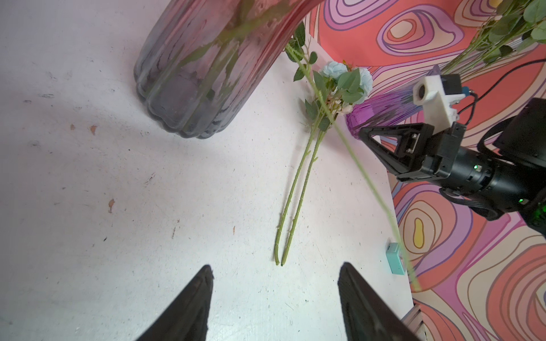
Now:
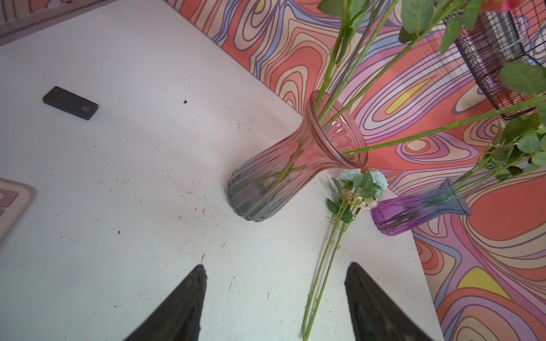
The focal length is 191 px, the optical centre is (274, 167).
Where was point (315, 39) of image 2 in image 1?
out of view
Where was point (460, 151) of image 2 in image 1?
[445, 36]
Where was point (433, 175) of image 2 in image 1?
[410, 70]
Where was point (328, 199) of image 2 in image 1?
[304, 101]
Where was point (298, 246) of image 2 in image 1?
[267, 165]
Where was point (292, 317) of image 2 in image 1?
[266, 245]
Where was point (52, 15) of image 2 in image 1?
out of view
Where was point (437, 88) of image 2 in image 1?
out of view
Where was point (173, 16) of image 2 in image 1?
out of view
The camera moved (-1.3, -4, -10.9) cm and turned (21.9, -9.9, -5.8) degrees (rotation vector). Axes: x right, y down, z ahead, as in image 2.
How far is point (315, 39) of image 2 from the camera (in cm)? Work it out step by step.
Match in image 1: out of view, so can't triangulate
Depth by eye ~ 51.2 cm
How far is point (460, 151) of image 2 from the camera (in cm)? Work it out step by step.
Match in image 1: (445, 36)
Lens distortion: small, but non-square pixels can throw off triangulation
Depth by eye ~ 69.3 cm
